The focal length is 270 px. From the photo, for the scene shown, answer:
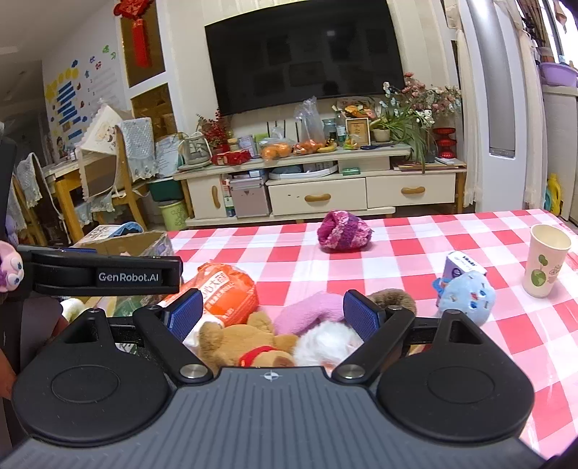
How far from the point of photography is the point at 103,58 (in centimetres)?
171.9

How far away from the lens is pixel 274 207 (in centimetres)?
152.5

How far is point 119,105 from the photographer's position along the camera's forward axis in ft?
6.187

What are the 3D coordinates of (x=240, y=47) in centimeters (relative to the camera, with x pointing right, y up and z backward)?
(-21.9, 114.3, -143.7)

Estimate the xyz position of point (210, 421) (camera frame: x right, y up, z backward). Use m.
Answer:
(-0.013, -0.039, -0.043)

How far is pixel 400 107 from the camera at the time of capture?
4.294ft

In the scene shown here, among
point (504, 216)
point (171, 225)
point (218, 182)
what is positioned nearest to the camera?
point (504, 216)

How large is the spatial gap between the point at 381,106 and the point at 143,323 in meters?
1.655

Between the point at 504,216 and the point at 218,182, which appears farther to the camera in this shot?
the point at 218,182

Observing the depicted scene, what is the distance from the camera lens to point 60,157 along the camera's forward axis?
7.837 ft

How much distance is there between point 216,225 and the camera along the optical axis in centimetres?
173.0

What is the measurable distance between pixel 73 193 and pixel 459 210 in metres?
2.546

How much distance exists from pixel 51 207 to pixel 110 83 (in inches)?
47.34

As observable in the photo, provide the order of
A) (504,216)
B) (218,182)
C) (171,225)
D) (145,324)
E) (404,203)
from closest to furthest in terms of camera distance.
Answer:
(145,324), (504,216), (404,203), (218,182), (171,225)

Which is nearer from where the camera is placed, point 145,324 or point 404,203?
point 145,324

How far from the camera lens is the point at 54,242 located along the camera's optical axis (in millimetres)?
1708

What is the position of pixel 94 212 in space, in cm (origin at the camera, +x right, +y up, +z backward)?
(-135.6, 11.8, -171.4)

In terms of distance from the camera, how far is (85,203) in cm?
164.0

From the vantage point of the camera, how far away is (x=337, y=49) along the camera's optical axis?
129.8cm

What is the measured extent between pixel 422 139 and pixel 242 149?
1040 millimetres

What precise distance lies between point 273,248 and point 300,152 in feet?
3.406

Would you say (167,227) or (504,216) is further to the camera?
(167,227)

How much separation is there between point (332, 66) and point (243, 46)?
0.574 meters
